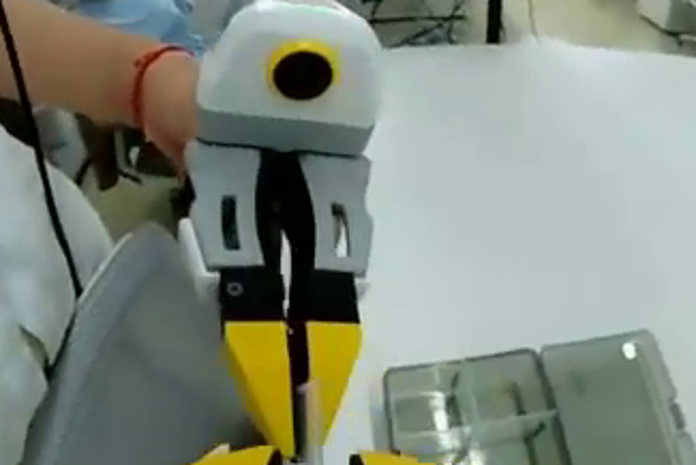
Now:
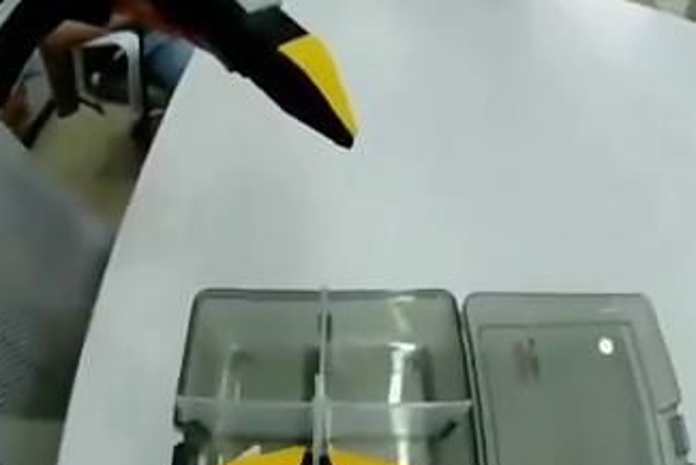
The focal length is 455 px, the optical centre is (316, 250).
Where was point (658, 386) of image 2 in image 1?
[661, 386]
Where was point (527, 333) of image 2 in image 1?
[577, 364]
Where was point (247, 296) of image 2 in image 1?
[413, 369]
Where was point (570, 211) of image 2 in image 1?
[593, 270]
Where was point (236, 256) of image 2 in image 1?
[376, 336]
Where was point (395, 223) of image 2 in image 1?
[478, 299]
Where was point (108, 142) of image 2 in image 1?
[149, 209]
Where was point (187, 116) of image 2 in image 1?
hidden
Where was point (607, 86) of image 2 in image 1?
[611, 151]
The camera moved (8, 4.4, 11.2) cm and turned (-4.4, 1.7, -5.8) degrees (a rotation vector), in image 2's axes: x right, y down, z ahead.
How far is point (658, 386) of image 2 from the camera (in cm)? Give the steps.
Match in image 1: (661, 386)
Lens distortion: too large to triangulate
Depth by eye ≈ 17.1 cm
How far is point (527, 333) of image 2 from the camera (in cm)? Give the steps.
Match in image 1: (577, 364)
Lens distortion: too large to triangulate
Depth by eye ≈ 19.6 cm
